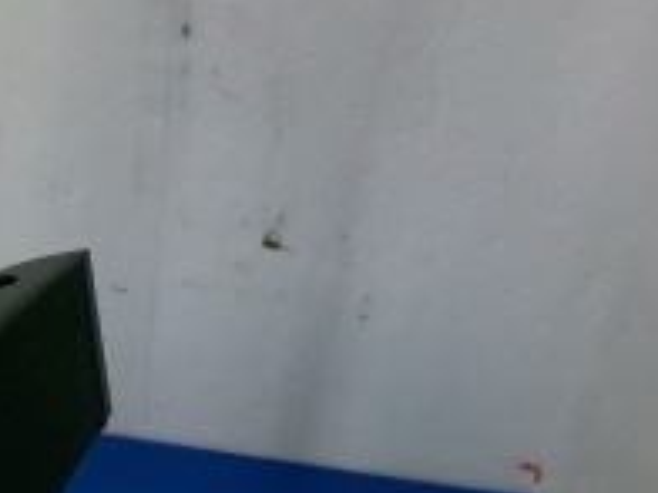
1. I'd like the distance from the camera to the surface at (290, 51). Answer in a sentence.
I'd say 0.241 meters.
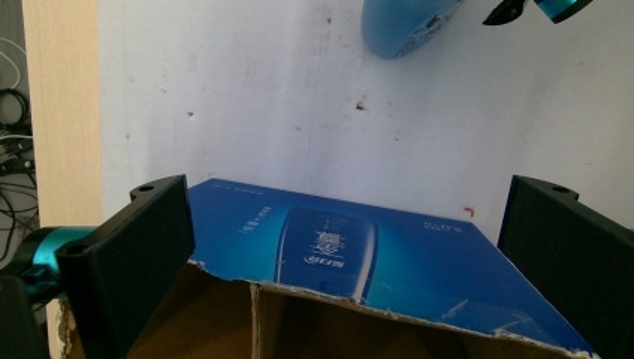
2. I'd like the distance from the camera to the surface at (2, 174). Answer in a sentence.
I'd say 1.102 meters.
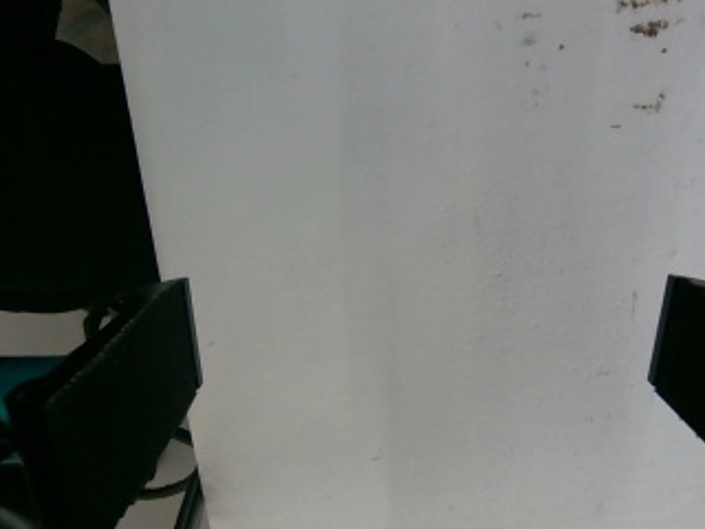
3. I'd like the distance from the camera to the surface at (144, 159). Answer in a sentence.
I'd say 0.229 meters.
